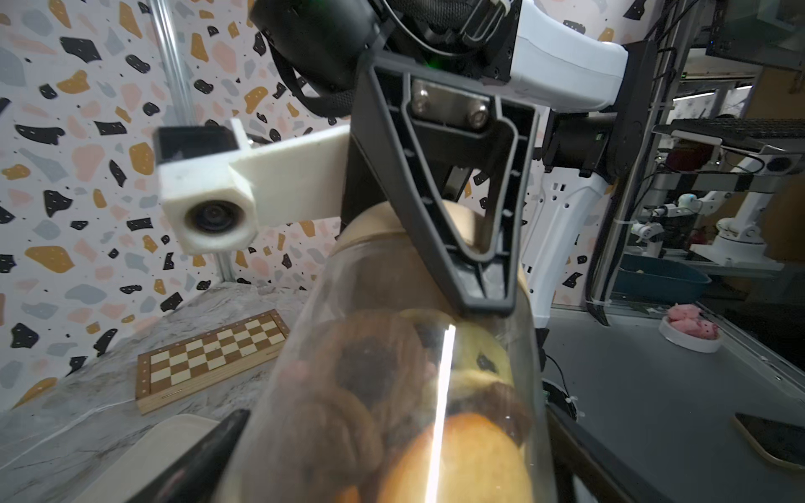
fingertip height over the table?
282 mm
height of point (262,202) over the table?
339 mm
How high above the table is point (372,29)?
417 mm
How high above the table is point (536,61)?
418 mm
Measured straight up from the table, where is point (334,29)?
415 mm
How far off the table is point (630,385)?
0 mm
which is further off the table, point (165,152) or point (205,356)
point (165,152)
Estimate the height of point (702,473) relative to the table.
0 mm
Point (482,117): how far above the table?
371 mm
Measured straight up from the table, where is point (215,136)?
365 mm
